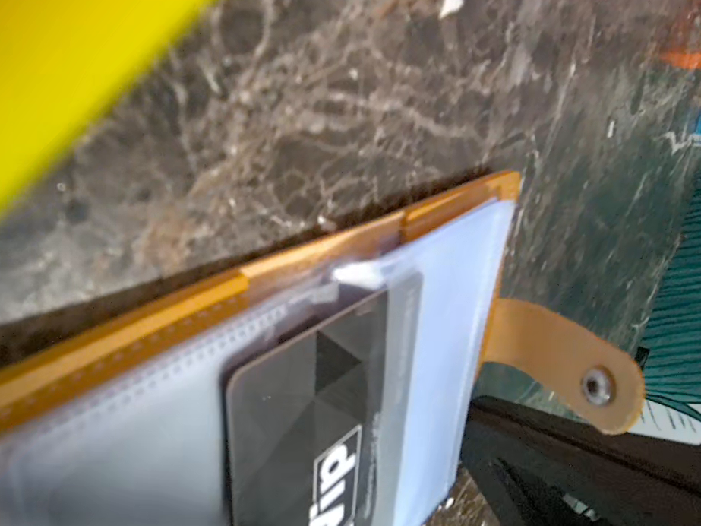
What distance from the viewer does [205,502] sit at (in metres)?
0.077

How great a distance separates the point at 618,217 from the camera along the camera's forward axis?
11.93 inches

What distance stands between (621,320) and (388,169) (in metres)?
0.363

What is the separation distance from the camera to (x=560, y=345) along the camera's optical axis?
162 mm

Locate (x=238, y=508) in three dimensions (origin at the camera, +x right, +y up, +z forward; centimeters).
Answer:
(-1.9, -3.9, 8.2)

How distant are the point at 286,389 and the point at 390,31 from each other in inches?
2.51

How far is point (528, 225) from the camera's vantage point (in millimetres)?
191

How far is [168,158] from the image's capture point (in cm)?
6.7

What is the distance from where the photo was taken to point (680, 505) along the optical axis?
15.4 cm

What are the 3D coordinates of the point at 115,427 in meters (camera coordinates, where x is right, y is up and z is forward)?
(-0.031, -0.020, 0.062)

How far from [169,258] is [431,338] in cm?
7.7

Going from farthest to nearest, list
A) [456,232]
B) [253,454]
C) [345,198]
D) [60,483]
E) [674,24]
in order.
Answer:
[674,24]
[456,232]
[345,198]
[253,454]
[60,483]

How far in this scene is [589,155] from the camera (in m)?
0.224

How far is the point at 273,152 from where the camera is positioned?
0.084m

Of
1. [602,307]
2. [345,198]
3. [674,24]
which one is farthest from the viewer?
[602,307]

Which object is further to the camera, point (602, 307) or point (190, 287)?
point (602, 307)

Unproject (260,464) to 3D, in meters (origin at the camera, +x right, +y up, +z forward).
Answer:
(-0.016, -0.032, 0.083)

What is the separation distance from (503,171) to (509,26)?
36 millimetres

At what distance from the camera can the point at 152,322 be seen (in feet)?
0.223

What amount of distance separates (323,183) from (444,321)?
0.184ft

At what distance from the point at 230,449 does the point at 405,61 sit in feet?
0.248

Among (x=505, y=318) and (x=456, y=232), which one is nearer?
(x=456, y=232)

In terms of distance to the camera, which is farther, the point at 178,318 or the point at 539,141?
the point at 539,141
